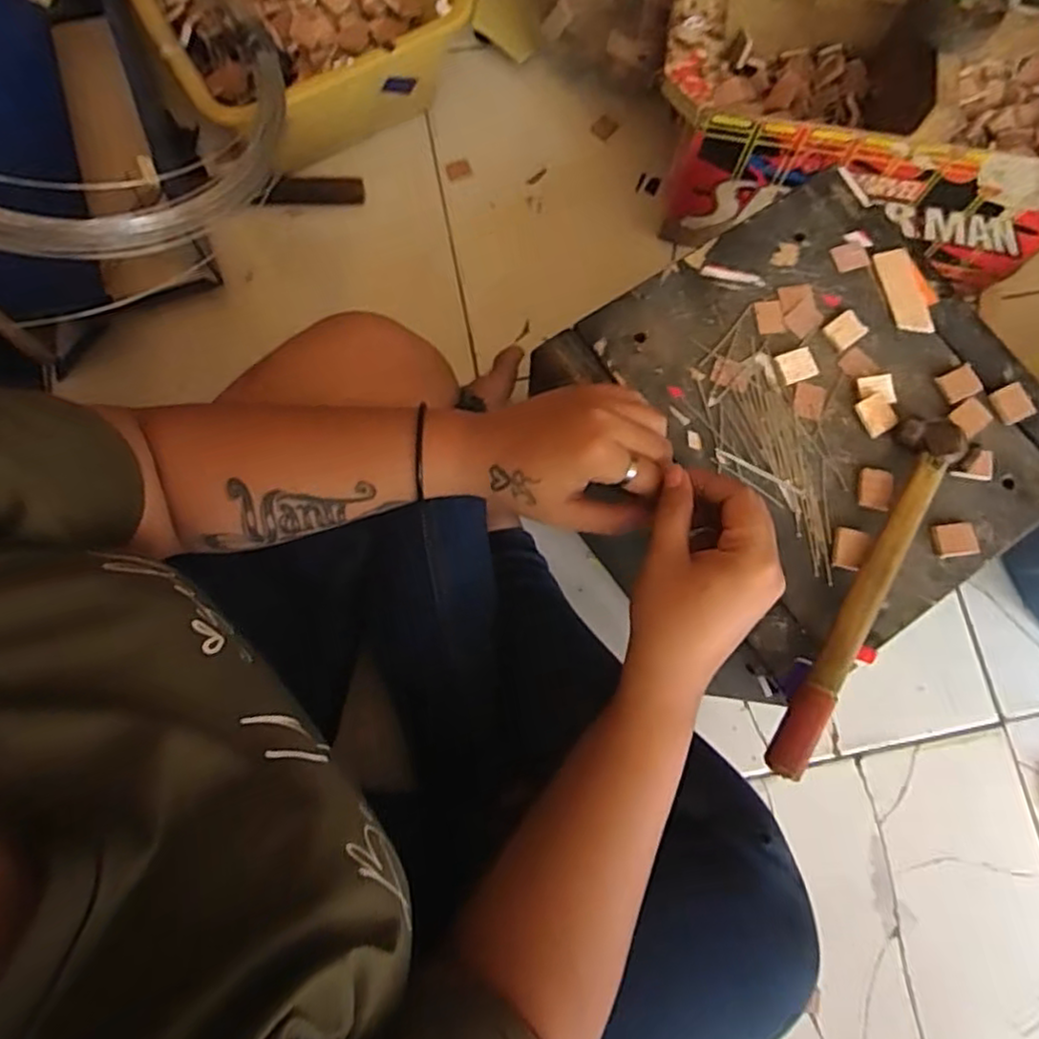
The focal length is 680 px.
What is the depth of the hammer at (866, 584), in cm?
41.1
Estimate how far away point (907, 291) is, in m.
0.466
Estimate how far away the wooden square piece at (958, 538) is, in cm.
43.0
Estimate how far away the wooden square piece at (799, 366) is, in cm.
45.1
